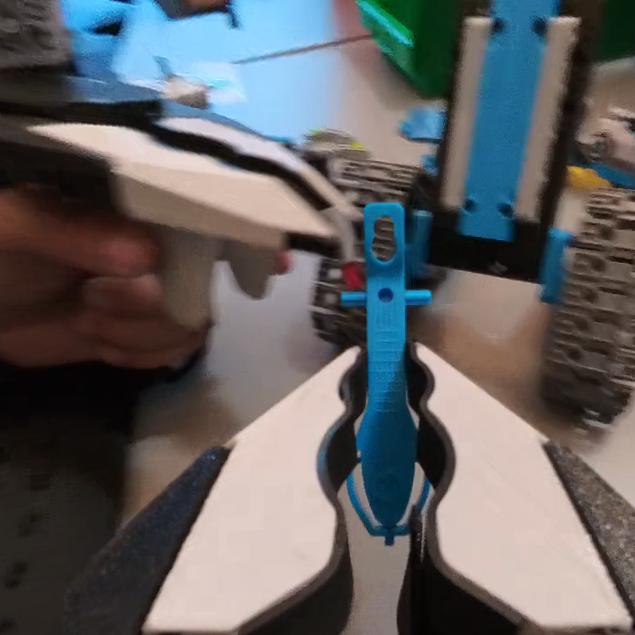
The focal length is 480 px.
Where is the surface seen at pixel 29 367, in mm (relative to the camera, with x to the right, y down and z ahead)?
(-141, 30, 269)

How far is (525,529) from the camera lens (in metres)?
0.067

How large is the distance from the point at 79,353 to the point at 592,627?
0.255 m

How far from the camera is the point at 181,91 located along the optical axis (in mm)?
549

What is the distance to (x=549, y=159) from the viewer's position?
7.80 inches

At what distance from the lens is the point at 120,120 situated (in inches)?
8.16

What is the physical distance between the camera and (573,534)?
65 millimetres

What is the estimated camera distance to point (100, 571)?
0.071m

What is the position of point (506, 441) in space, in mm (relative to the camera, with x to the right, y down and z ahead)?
(38, 25, 87)

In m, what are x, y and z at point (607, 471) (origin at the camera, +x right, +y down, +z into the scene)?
(0.126, 0.067, 0.182)

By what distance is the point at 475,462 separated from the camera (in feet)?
0.271

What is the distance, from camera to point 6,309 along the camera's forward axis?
9.61 inches

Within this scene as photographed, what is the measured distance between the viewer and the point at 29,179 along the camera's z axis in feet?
0.553
